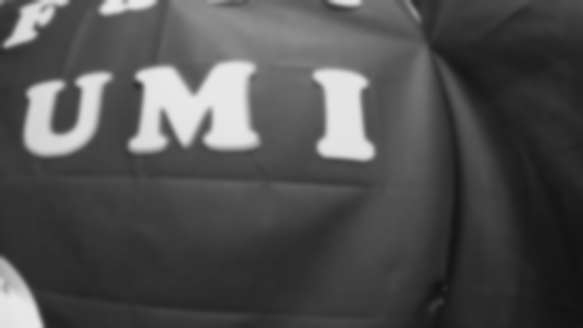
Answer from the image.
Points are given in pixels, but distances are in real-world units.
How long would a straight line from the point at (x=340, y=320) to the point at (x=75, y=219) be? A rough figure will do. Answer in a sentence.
As the crow flies, the point at (x=340, y=320) to the point at (x=75, y=219) is 0.78 m.

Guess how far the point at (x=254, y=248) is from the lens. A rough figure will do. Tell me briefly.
The point at (x=254, y=248) is at a depth of 0.76 m.

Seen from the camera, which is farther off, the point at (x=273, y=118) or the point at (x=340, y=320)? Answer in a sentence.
Comparing how far the point at (x=273, y=118) and the point at (x=340, y=320) are from the camera, the farther is the point at (x=273, y=118).

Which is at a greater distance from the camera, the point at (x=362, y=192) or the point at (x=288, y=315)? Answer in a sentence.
Between the point at (x=362, y=192) and the point at (x=288, y=315), the one lying at greater depth is the point at (x=362, y=192).

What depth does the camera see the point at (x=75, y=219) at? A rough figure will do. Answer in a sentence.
The photo places the point at (x=75, y=219) at a depth of 0.72 m.

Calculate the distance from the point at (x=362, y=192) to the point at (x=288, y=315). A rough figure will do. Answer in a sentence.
The actual distance between the point at (x=362, y=192) and the point at (x=288, y=315) is close to 0.41 m.

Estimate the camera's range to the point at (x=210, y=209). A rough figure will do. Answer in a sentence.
In this image, the depth of the point at (x=210, y=209) is roughly 0.78 m.

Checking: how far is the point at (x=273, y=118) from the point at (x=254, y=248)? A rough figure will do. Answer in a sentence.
The 3D distance between the point at (x=273, y=118) and the point at (x=254, y=248) comes to 0.41 m.

